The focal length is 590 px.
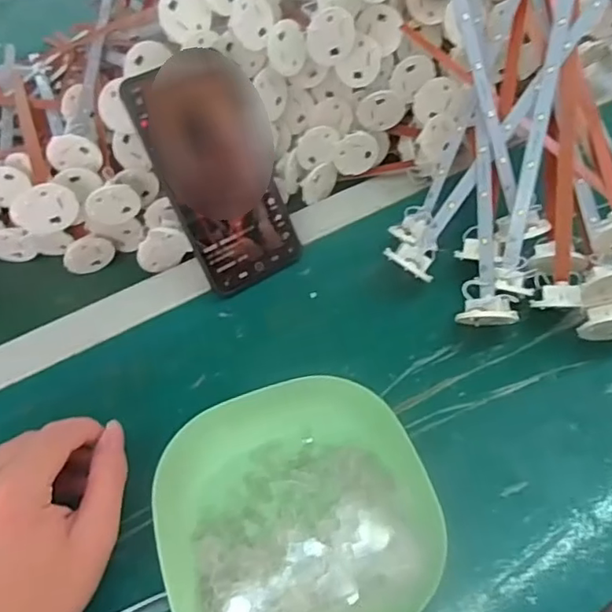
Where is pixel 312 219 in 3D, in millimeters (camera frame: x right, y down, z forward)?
(6, -74, 499)

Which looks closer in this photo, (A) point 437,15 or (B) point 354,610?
(B) point 354,610

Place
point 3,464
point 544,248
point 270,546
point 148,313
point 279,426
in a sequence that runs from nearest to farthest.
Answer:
point 3,464 < point 270,546 < point 279,426 < point 544,248 < point 148,313

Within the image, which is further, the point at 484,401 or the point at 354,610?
the point at 484,401

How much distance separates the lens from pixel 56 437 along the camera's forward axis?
0.30m

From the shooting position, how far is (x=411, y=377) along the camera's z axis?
388 millimetres

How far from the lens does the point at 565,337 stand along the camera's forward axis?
39.4 centimetres

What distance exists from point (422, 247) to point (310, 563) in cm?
22.3

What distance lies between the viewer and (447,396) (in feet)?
1.24

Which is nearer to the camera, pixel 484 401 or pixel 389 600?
pixel 389 600

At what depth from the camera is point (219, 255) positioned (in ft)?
1.40

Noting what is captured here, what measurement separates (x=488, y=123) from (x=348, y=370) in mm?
198

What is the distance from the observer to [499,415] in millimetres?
365

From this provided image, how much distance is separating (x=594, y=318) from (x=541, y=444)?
89mm

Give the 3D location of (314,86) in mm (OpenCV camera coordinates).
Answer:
(7, -181, 476)

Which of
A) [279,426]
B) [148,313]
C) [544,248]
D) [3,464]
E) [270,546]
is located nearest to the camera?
[3,464]

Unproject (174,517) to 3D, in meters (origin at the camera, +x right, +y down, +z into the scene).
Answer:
(-0.071, 0.113, 0.319)

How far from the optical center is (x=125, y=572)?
1.050 feet

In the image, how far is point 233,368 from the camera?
1.315ft

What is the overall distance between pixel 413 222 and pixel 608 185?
5.25 inches

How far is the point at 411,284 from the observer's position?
42.8 centimetres

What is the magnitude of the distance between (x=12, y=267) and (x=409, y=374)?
1.118ft

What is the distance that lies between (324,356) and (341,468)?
8.3cm
